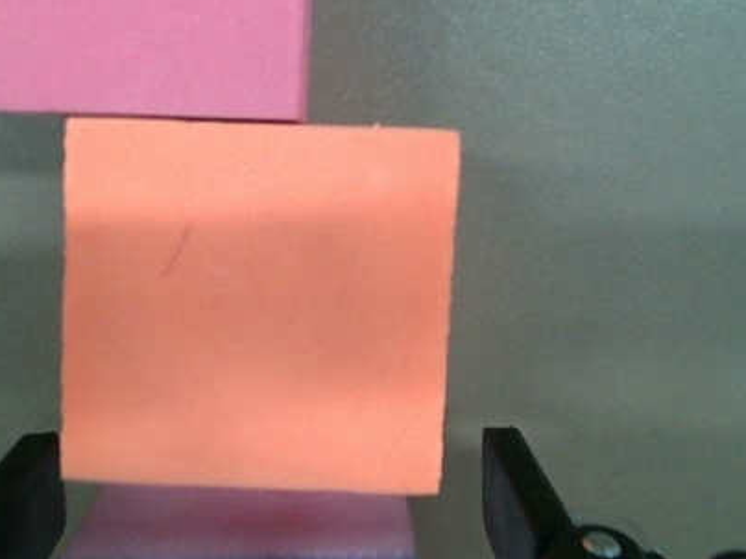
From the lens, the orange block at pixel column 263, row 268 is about 11.3 cm away.
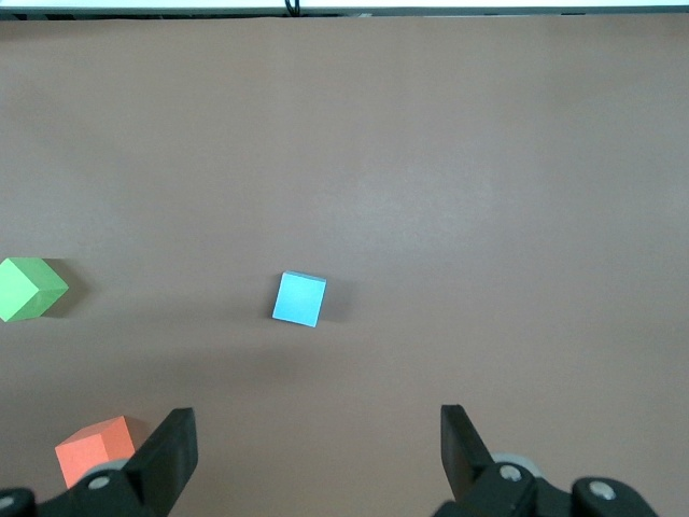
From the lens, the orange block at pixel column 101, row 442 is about 53.9 cm away.
